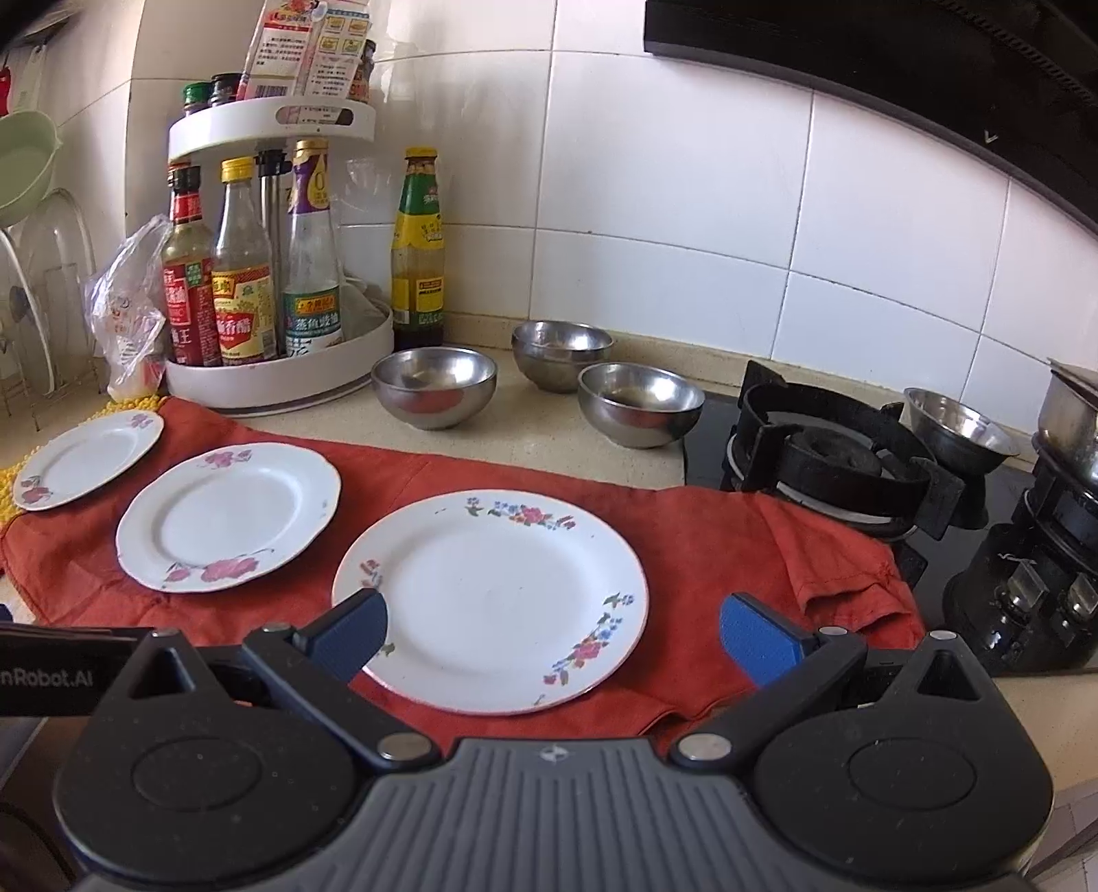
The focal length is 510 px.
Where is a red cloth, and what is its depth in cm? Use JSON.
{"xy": [703, 546], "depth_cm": 32.5}
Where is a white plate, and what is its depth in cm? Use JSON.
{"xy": [516, 599], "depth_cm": 27.5}
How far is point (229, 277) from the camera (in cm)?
37.7
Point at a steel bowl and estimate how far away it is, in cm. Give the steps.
Position in the image: (631, 410)
Edge pixels: (578, 390), (696, 422)
Apparent span = √((696 − 578)² + (422 − 390)²) = 122 px
Actual span ≈ 10.5 cm
Distance = focal length × actual span / apparent span = 510 × 10.5 / 122 = 43.9 cm
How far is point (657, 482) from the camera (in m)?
0.412
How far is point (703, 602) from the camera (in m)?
0.278
